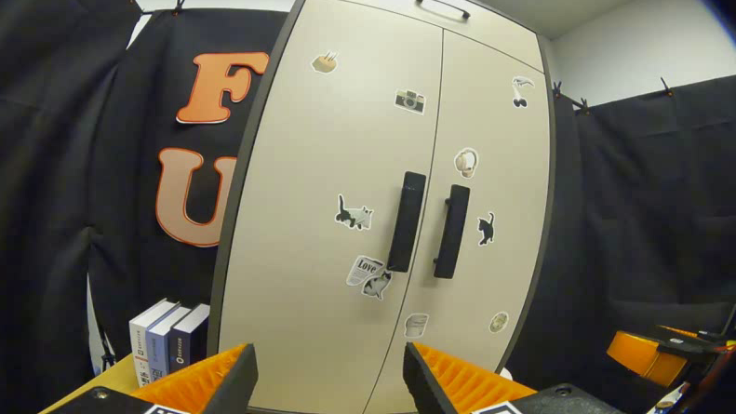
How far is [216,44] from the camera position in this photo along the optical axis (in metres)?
0.890

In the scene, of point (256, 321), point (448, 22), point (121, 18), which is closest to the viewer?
point (256, 321)

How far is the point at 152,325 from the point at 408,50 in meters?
0.732

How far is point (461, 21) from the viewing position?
0.500 metres

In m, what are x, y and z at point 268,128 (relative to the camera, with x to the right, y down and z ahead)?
(-0.143, -0.130, 0.401)

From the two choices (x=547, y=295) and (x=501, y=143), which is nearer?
(x=501, y=143)

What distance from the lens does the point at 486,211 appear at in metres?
0.491

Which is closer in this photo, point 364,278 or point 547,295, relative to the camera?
point 364,278

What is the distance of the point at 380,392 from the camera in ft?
1.465

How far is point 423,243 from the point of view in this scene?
458mm

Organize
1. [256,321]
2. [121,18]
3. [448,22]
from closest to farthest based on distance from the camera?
[256,321]
[448,22]
[121,18]

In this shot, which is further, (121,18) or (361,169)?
(121,18)

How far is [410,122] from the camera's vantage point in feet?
1.509

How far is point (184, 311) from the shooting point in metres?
0.504

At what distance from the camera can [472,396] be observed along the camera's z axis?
3.51 inches

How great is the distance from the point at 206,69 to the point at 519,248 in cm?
116.2

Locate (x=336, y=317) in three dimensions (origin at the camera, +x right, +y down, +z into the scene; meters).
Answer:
(-0.045, 0.193, 0.425)

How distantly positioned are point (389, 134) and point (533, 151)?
30.6cm

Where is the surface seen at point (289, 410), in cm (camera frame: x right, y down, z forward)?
(-12.7, 42.5, 40.9)

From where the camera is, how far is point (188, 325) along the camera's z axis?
16.84 inches

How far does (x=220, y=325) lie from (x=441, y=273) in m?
0.346

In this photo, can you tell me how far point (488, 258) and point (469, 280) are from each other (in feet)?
0.185

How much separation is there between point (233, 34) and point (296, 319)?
3.832ft
